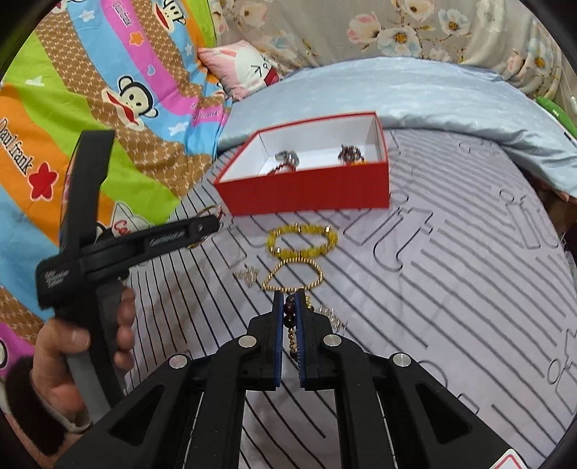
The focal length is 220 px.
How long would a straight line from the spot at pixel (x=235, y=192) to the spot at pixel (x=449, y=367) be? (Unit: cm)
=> 31 cm.
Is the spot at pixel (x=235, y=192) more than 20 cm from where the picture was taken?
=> Yep.
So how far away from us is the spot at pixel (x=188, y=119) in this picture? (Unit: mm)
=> 552 mm.
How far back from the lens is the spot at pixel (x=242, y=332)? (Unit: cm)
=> 21 cm.
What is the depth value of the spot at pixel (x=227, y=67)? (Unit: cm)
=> 74 cm.
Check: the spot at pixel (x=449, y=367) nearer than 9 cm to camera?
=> Nope.
